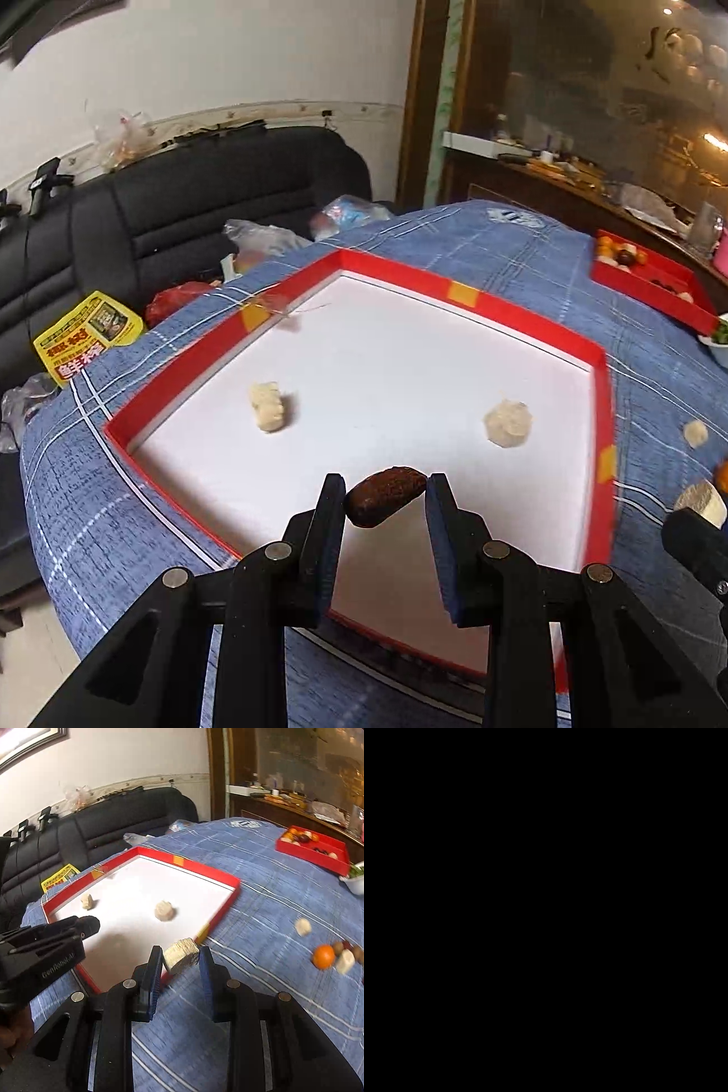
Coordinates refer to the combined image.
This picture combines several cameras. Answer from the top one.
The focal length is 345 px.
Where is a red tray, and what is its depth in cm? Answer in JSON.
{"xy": [603, 393], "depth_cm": 21.9}
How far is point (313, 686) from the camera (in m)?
0.10
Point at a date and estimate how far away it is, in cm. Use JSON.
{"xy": [387, 498], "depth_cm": 11.5}
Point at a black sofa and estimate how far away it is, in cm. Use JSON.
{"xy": [152, 213], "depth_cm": 73.2}
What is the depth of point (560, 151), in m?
0.81
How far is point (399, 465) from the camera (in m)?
0.18
